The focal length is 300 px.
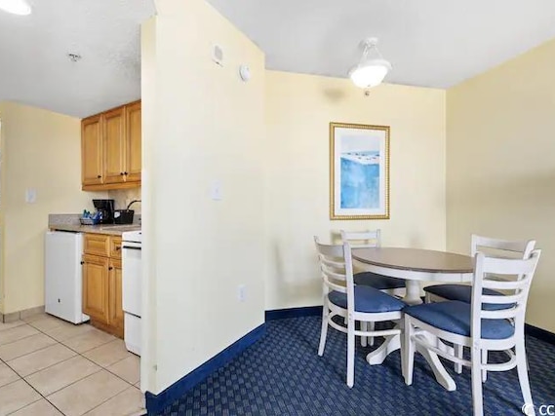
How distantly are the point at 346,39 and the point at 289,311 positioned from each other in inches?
94.5

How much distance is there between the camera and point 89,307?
102 inches

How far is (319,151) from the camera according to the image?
9.68 feet

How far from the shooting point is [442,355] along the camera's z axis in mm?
1613

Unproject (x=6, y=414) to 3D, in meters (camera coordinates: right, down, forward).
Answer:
(-1.44, 1.10, 1.52)

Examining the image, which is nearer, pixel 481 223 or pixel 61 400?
pixel 61 400

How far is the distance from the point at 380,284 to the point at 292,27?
6.65ft

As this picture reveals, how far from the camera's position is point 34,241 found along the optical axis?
293cm

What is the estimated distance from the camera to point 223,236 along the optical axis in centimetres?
207

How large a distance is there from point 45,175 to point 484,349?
392 cm

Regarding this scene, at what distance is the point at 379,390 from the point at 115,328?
2.08 m

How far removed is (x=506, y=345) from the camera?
5.07ft

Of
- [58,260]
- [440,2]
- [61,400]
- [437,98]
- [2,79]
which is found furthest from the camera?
[437,98]

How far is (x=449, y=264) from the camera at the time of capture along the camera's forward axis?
185 cm

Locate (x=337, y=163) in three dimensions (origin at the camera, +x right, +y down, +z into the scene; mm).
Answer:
(602, -451, 2996)

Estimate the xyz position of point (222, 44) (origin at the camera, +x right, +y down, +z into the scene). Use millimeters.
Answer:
(-377, -1125, 2020)

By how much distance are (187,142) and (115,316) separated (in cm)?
166

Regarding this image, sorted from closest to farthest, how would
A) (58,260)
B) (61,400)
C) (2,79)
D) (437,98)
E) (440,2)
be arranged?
(61,400), (440,2), (2,79), (58,260), (437,98)

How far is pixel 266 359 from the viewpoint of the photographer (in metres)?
2.11

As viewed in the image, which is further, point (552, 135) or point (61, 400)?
point (552, 135)

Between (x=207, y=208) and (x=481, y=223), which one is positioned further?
(x=481, y=223)

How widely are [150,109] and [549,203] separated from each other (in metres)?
3.01

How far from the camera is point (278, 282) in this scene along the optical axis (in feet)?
9.29
